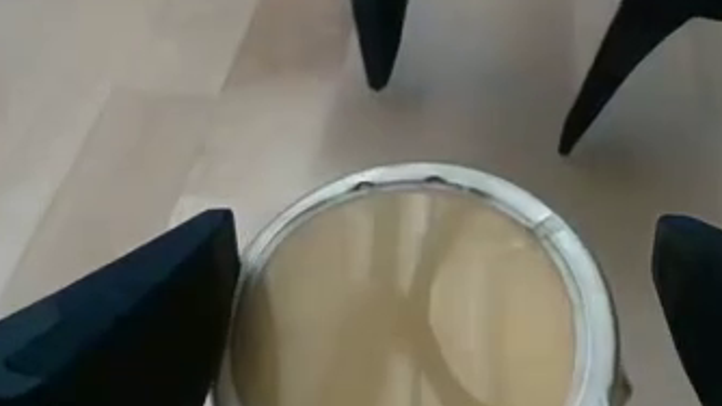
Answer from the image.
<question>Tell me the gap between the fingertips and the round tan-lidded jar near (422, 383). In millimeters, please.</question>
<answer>21 mm</answer>
